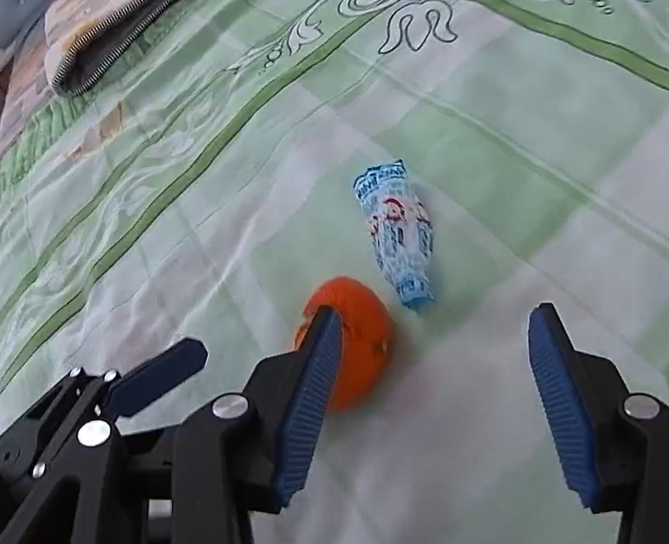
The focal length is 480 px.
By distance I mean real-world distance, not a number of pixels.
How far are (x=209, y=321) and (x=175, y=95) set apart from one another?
9.96 inches

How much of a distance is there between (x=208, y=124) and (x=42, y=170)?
29.6 cm

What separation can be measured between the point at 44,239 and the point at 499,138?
1.417ft

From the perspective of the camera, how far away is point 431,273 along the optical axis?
8.53 inches

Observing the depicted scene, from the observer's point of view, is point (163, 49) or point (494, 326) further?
point (163, 49)

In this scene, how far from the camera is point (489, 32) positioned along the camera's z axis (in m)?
0.268

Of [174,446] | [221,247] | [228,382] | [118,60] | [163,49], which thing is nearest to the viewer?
[174,446]

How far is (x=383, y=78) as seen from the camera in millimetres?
292

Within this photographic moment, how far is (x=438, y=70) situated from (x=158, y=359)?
23.2cm

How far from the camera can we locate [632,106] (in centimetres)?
19.9

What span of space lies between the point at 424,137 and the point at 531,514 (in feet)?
0.655

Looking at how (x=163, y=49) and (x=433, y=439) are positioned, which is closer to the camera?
(x=433, y=439)

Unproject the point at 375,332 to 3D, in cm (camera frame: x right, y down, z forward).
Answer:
(1.6, 2.5, 19.7)

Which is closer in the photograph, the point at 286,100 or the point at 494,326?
the point at 494,326

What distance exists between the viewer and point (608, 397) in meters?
0.078

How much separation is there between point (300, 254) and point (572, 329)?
0.485ft

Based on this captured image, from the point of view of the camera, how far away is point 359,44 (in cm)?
32.1

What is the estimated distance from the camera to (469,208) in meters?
0.222

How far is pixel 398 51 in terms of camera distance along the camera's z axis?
298mm

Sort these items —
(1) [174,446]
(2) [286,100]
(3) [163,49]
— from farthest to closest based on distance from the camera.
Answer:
(3) [163,49], (2) [286,100], (1) [174,446]

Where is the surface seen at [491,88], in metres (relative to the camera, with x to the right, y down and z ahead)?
(0.089, -0.105, 0.248)

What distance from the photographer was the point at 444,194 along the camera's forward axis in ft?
0.765

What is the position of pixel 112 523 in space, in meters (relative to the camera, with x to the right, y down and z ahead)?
(-0.038, 0.041, 0.063)
